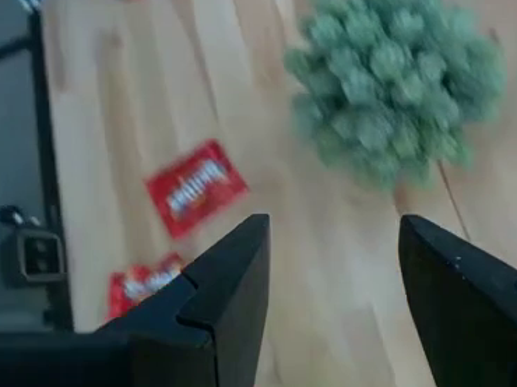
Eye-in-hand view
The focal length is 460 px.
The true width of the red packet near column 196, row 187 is 81 millimeters.
